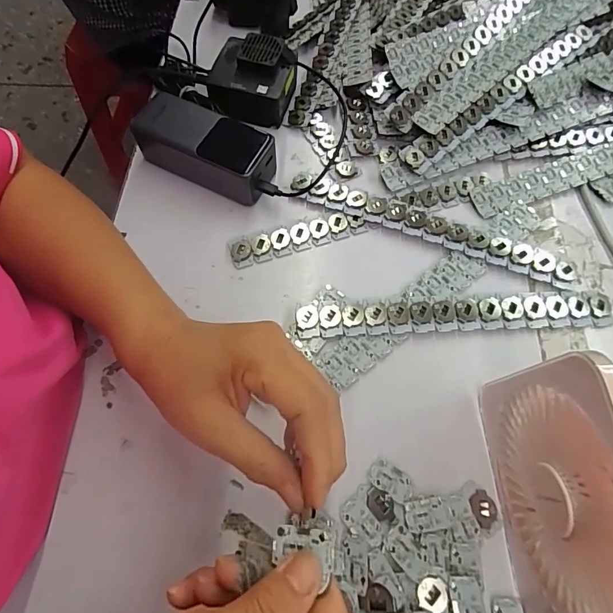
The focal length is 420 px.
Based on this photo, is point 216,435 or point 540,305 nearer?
point 216,435

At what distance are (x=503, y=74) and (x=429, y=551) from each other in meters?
0.41

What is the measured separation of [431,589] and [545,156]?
1.209 feet

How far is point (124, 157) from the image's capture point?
42.25 inches

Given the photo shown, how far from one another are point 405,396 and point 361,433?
44 millimetres

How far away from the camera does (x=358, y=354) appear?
1.110 feet

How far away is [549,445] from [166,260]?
0.983 ft

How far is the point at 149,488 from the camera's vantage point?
30.9 centimetres

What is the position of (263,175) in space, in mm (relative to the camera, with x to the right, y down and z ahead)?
(-39, -119, 361)

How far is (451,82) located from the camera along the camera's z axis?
0.39 m

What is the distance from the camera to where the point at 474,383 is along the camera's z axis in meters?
0.34

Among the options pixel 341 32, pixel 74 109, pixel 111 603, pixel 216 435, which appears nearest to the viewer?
pixel 216 435

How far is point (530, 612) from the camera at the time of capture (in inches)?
11.71

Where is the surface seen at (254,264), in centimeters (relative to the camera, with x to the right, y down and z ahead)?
(-4.7, -3.9, 36.4)

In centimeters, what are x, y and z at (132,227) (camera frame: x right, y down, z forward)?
(-15.8, -7.3, 36.2)

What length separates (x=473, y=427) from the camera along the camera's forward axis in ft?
1.09

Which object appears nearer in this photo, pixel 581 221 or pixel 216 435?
pixel 216 435

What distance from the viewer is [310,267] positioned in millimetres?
366

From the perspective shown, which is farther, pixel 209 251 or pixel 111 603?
pixel 209 251

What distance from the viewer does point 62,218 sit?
0.934 ft

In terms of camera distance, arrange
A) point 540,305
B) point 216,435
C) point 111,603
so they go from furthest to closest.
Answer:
point 540,305 → point 111,603 → point 216,435

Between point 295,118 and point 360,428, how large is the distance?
0.30 meters

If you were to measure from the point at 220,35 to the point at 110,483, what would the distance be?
500mm
